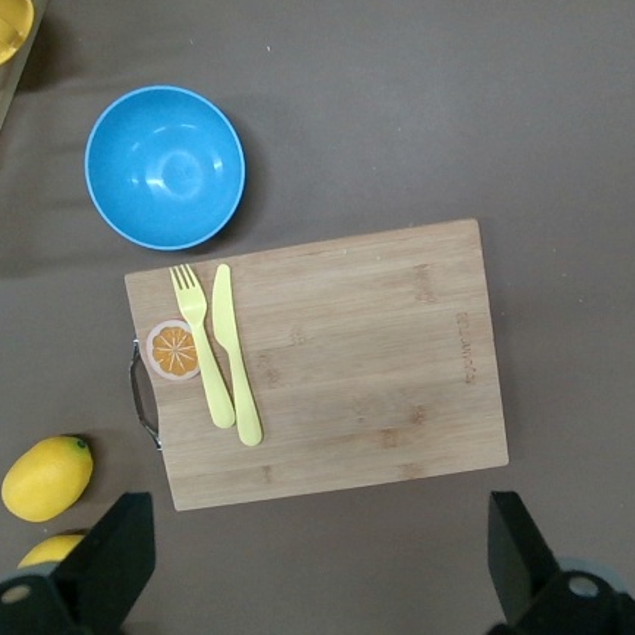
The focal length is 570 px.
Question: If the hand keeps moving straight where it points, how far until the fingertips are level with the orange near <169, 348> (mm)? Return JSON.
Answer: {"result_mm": 361}

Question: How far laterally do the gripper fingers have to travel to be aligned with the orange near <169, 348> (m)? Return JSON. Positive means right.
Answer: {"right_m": -0.165}

